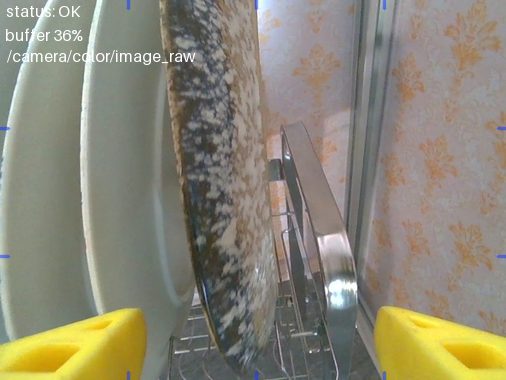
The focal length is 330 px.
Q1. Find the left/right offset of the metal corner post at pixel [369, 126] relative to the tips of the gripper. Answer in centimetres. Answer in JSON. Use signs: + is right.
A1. {"right_cm": 14.6}

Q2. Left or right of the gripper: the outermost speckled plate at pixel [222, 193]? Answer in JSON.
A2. {"estimate": "left"}

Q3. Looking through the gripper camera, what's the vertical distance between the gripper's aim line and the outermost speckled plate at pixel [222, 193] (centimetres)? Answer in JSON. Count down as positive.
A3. {"down_cm": -3.4}

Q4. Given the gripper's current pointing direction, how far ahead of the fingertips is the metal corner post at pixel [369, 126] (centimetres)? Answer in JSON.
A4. {"estimate_cm": 36.3}

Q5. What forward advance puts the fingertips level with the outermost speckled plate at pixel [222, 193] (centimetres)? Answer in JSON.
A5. {"estimate_cm": 1.5}

